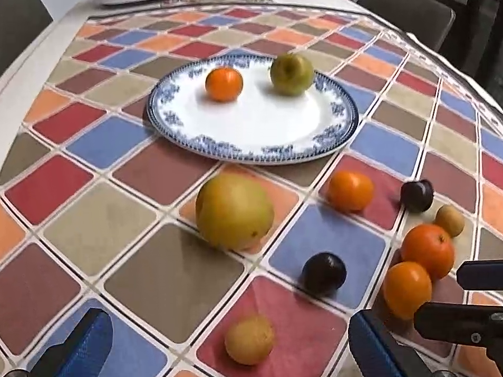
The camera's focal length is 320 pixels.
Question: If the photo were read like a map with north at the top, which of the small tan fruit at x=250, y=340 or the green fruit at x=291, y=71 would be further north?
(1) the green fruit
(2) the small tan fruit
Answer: (1)

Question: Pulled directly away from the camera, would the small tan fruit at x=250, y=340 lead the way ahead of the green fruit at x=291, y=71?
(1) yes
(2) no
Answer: (2)

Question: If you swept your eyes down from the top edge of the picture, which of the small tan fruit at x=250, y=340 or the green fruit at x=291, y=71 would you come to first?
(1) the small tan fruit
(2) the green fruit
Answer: (2)

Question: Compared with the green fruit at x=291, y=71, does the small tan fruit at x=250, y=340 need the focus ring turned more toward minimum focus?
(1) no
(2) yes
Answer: (2)

